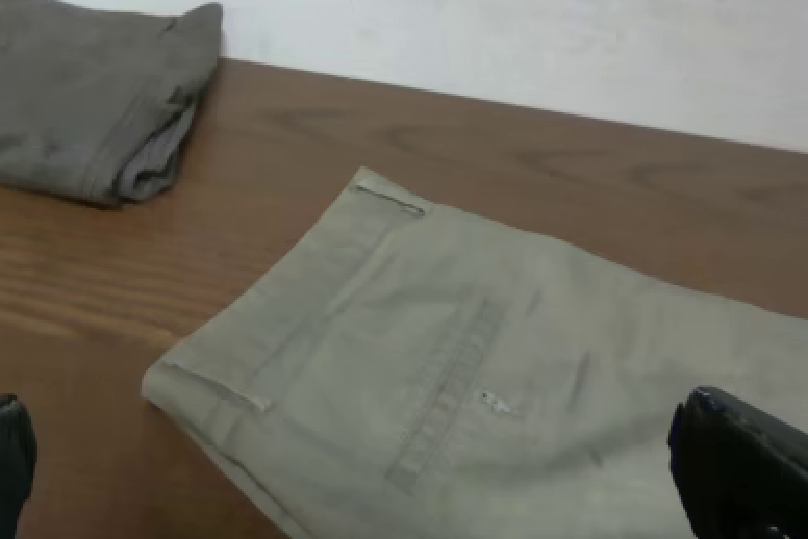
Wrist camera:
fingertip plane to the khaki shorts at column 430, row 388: 174 millimetres
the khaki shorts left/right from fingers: right by 36 millimetres
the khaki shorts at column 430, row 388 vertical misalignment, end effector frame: down by 152 millimetres
